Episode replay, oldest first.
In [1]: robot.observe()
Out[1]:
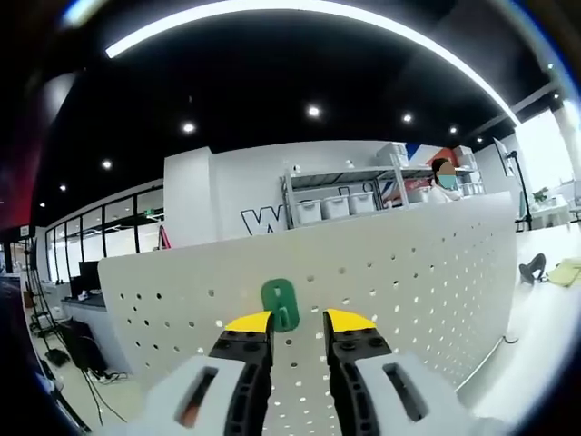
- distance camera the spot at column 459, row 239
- 16.9 cm
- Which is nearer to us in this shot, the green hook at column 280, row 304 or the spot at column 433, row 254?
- the green hook at column 280, row 304
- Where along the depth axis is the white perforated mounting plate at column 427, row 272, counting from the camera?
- 15.7 cm
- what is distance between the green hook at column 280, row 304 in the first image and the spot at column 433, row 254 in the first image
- 16.0 cm
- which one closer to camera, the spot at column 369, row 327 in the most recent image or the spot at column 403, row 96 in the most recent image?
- the spot at column 369, row 327 in the most recent image
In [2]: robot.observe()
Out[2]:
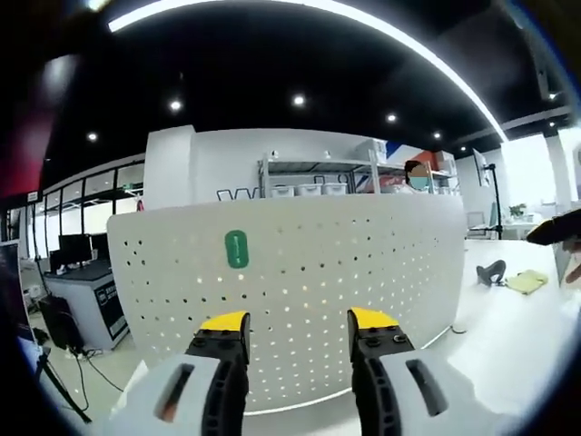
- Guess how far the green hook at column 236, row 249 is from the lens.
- 21.5 cm
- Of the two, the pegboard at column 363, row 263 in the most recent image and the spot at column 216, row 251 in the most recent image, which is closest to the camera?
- the spot at column 216, row 251 in the most recent image
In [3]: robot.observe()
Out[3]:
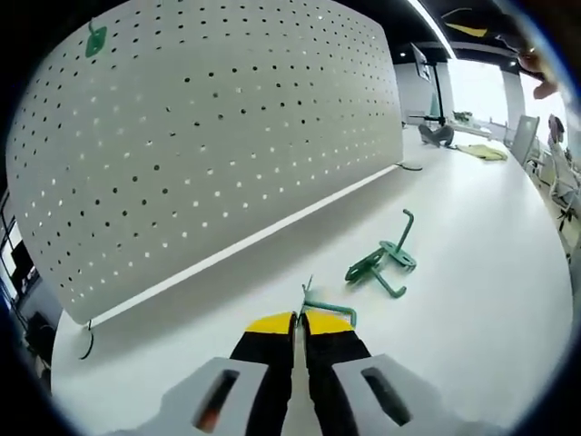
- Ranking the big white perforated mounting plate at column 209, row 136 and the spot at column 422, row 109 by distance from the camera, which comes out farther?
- the spot at column 422, row 109
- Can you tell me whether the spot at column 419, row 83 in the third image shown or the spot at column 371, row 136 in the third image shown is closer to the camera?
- the spot at column 371, row 136 in the third image shown
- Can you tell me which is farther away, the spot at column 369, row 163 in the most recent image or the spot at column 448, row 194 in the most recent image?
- the spot at column 369, row 163 in the most recent image
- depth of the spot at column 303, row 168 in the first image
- 272.5 cm
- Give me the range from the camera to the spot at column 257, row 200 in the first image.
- 256.8 cm
